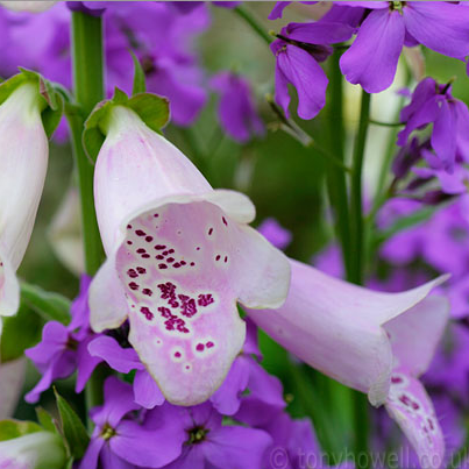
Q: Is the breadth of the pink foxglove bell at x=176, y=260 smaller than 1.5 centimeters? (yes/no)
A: no
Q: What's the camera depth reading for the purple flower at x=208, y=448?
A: 24.2 centimeters
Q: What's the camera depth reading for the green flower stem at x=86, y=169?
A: 25.1 centimeters
